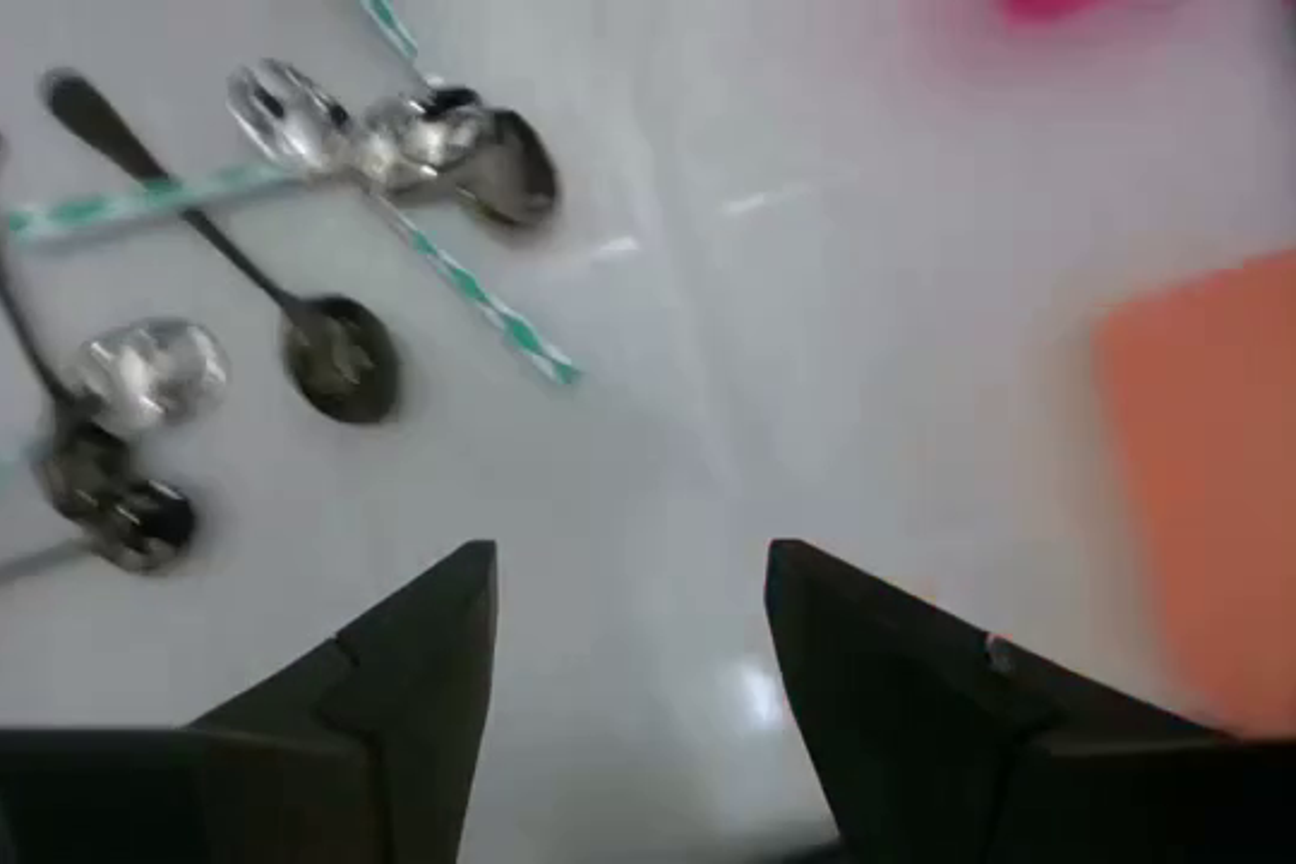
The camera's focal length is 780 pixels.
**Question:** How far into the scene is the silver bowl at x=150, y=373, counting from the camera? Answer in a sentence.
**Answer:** Its depth is about 31.7 cm.

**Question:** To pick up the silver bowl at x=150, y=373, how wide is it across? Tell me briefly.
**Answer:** Close to 5.4 cm.

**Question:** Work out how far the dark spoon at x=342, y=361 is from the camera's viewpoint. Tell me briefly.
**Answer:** 30.0 cm from the camera.

